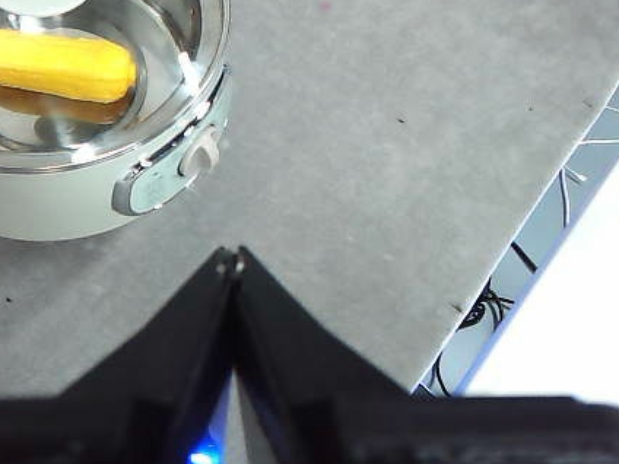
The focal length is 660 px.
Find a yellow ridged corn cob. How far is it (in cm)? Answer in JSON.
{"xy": [69, 67], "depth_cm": 44.9}
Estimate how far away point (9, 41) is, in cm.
45.6
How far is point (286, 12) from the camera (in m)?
0.610
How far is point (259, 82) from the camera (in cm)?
57.3
